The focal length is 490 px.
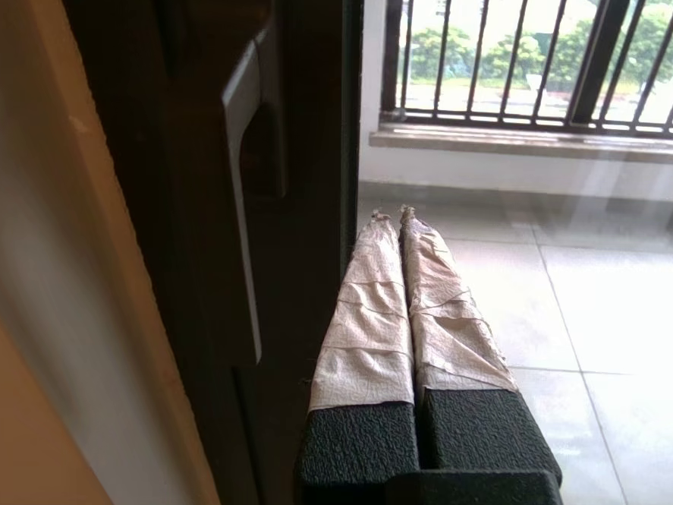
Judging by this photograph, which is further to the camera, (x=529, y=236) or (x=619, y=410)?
(x=529, y=236)

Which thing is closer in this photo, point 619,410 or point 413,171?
point 619,410

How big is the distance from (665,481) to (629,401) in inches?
10.49

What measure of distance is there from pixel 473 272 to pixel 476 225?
0.955 feet

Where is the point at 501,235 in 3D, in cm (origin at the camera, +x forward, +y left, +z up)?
(215.1, -72.4, 7.7)

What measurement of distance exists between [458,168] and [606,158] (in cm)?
66.1

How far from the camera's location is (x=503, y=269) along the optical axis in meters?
2.003

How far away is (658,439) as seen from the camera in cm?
143.6

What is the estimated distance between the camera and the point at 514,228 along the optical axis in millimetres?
2173

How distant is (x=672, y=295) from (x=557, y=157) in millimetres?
768

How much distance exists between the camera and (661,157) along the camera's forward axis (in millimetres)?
2159

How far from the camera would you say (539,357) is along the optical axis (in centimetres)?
169.1

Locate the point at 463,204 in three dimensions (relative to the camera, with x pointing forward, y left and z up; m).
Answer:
(2.301, -0.597, 0.224)

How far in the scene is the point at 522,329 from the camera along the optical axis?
5.865 feet

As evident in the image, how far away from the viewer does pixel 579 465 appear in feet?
4.541

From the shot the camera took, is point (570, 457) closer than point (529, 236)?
Yes

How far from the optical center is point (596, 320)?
1.798 m

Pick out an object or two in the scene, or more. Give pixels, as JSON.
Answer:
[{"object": "short bar handle", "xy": [240, 191]}]
